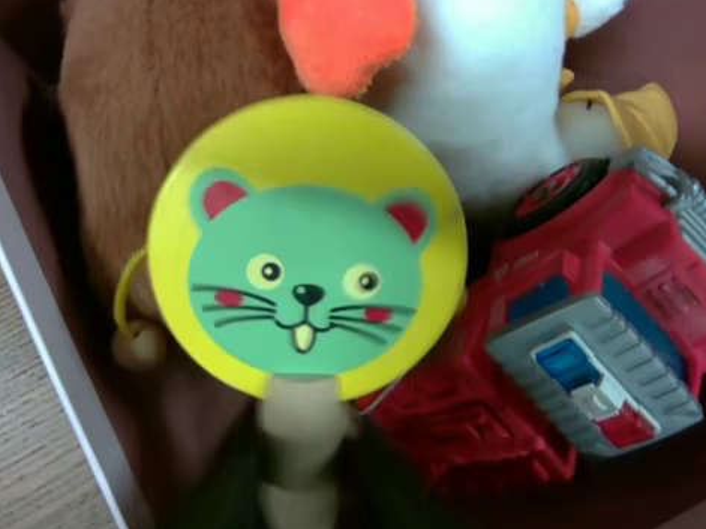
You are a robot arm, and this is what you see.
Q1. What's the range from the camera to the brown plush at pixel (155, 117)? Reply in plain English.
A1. 92 millimetres or so.

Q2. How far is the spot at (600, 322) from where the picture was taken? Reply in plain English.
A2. About 109 millimetres from the camera.

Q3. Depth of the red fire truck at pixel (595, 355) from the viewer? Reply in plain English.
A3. It's 109 millimetres away.

